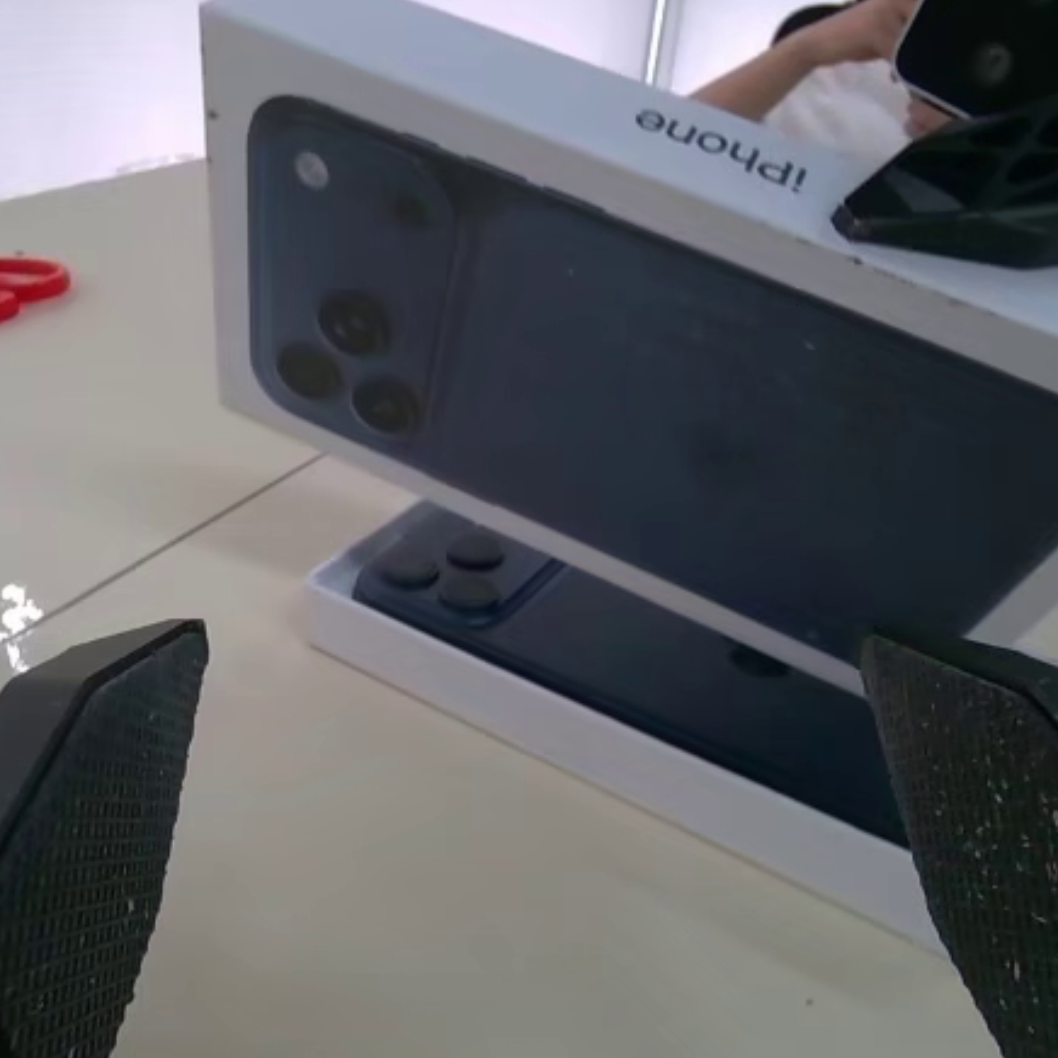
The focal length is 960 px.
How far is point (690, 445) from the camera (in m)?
0.169
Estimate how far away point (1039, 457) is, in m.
0.142
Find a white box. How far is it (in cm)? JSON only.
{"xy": [811, 850], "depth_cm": 19.7}
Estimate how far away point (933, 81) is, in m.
0.199
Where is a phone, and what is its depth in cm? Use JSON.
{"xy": [777, 452], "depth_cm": 16.0}
